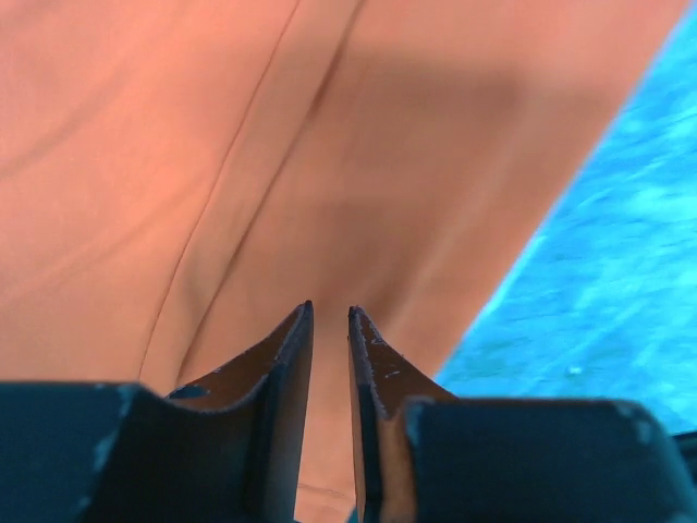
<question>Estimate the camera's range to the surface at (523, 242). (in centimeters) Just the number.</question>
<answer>18.9</answer>
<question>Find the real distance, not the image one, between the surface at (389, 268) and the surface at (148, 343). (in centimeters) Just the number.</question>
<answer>9.8</answer>
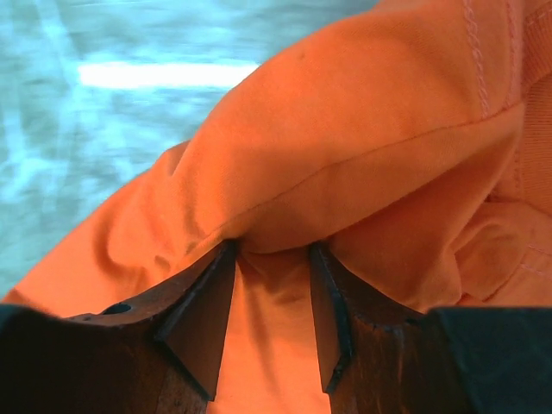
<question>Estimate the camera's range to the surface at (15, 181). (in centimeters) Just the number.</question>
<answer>16.0</answer>
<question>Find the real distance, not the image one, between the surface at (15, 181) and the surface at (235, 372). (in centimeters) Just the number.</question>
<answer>14.1</answer>
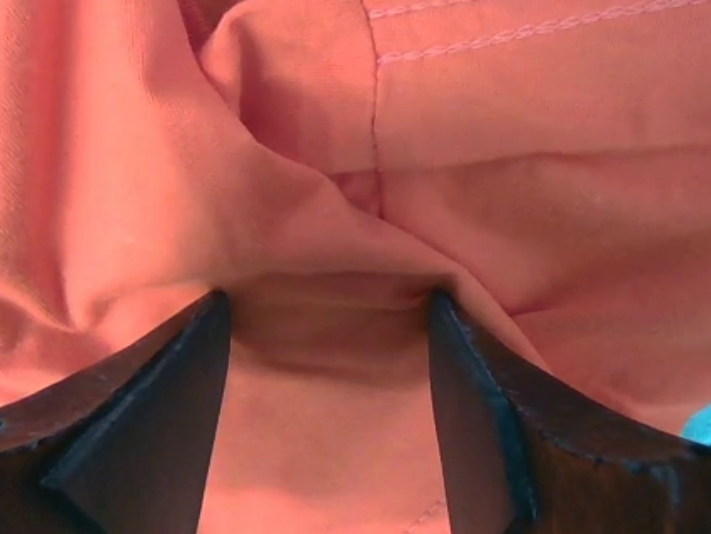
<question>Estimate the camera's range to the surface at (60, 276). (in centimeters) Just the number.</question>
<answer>14.3</answer>
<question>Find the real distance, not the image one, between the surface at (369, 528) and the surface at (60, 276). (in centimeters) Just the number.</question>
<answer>9.6</answer>
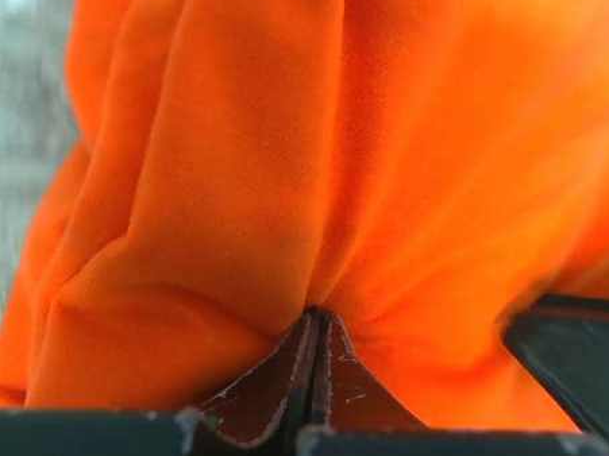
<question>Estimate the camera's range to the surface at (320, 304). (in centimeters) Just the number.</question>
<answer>14.0</answer>
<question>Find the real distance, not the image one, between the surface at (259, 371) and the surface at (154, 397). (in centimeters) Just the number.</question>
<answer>2.9</answer>
